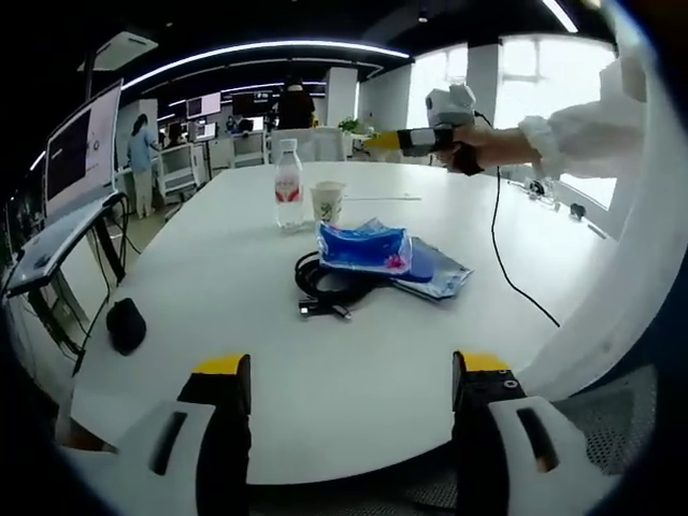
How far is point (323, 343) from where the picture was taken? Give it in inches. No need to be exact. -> I'd say 9 in.
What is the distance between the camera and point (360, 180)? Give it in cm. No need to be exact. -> It's 79 cm away.
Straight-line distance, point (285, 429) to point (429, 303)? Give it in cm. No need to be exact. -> 23 cm
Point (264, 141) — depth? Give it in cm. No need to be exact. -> The depth is 234 cm.
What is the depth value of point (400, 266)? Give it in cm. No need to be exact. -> I'd estimate 32 cm.
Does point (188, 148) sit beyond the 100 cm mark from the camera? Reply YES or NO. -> YES.
